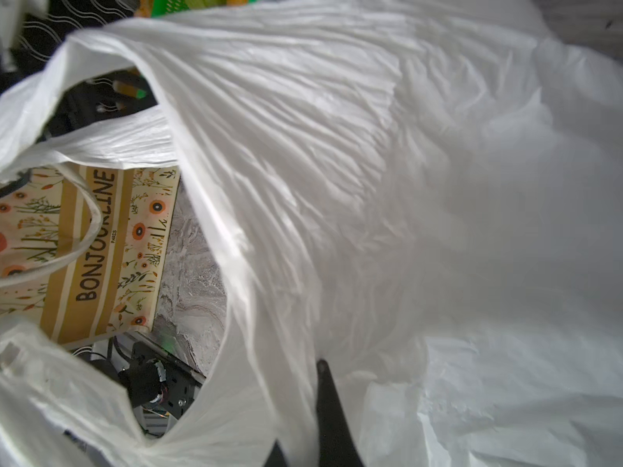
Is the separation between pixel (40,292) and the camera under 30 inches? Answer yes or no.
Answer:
yes
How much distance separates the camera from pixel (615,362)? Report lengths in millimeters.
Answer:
117
